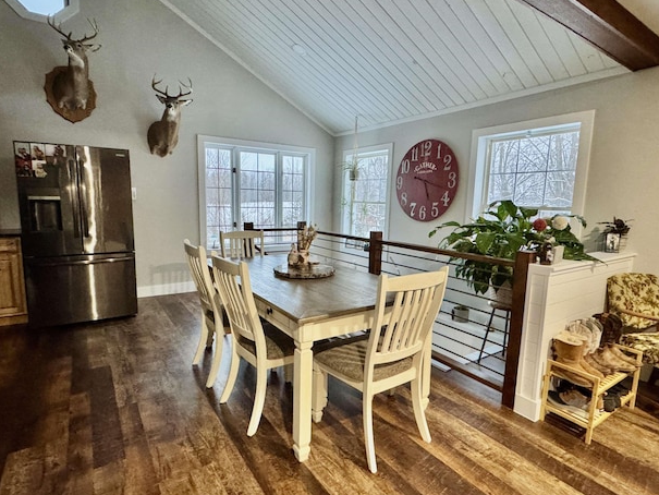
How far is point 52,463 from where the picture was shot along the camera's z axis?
1.85 metres

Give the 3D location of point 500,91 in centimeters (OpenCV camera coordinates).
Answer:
(177, -162, 383)

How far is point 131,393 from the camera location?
2.53 m

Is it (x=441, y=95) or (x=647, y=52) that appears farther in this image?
(x=441, y=95)

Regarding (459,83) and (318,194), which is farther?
(318,194)

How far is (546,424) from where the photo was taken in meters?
2.26

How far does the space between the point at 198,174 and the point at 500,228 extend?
12.6 feet

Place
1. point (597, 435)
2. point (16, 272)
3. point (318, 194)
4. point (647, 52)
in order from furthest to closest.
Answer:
point (318, 194) > point (16, 272) > point (647, 52) > point (597, 435)

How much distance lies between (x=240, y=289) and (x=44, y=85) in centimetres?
390

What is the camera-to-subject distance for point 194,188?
5049 millimetres

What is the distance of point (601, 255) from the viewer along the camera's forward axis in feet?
9.51

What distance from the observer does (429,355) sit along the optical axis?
94.0 inches

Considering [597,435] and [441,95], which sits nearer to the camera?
[597,435]

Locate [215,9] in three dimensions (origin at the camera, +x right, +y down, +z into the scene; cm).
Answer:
(-133, -277, 429)

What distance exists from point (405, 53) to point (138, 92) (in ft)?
10.5

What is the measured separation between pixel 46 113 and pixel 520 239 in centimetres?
500

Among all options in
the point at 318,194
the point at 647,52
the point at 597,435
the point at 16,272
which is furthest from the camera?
the point at 318,194

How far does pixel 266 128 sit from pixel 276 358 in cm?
420

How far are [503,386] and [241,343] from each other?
1.77 metres

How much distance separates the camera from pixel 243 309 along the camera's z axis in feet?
6.61

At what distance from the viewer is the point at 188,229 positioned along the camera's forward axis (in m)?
5.08

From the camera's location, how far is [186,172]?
16.3 ft

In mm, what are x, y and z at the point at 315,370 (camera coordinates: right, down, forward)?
(-86, 732, 2199)
